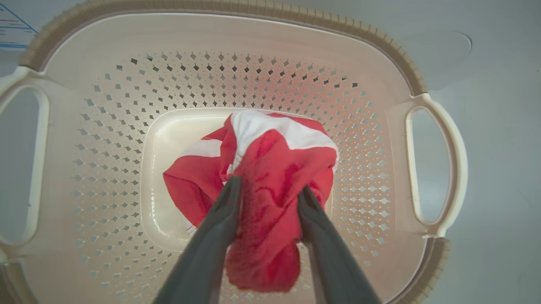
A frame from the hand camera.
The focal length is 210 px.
Input: How far is the spot at pixel (125, 211) beyond the spot at pixel (382, 161) as seen from the camera, in cm? Return JSON.
Output: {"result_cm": 3.3}
Input: The basket @ (236, 38) is how far from the camera, in cm? Return JSON.
Output: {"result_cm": 15.7}
Input: Camera-to-spot at pixel (127, 156) range, in cm? Return JSON.
Output: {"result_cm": 21.2}
